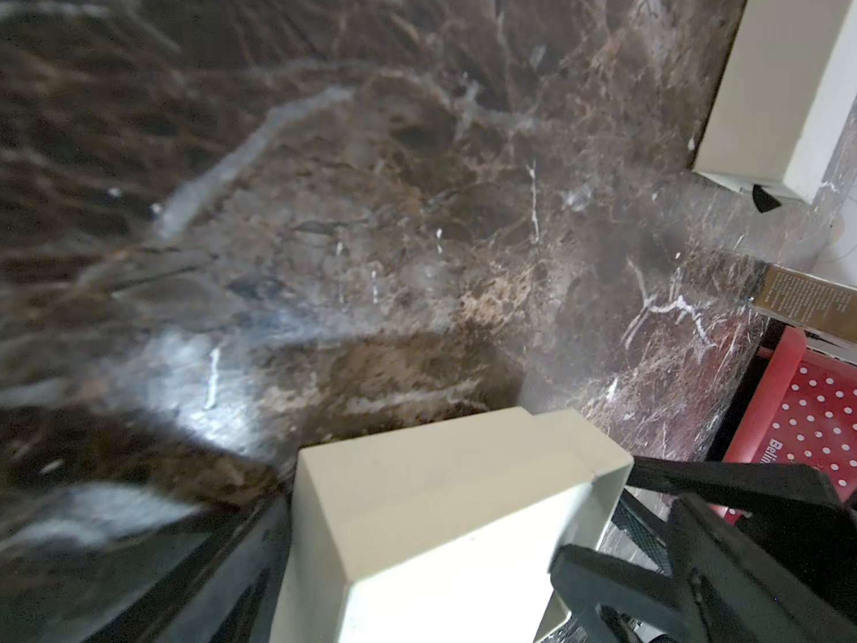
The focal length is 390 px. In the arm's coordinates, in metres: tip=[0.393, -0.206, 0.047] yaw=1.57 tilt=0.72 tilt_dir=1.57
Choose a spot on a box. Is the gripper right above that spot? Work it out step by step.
Box: at (435, 520)
Where the gripper would land: (475, 516)
Error right in the picture ~ -0.010 m
Error up in the picture ~ 0.007 m
Picture right, in the arm's axes = (cos(yaw), sin(yaw)) = (cos(1.57), sin(1.57)) = (0.001, 1.000)
Picture up, in the arm's axes = (-sin(yaw), cos(yaw)) = (-1.000, 0.001)
Move = error right * picture right + error up * picture up = -0.010 * (0.001, 1.000) + 0.007 * (-1.000, 0.001) = (-0.007, -0.010) m
New position = tip + move = (0.393, -0.206) + (-0.007, -0.010) = (0.386, -0.216) m
Length of the move = sqrt((-0.007)**2 + (-0.010)**2) = 0.012 m
Lined up (within 0.02 m)? 0.012 < 0.02, so yes
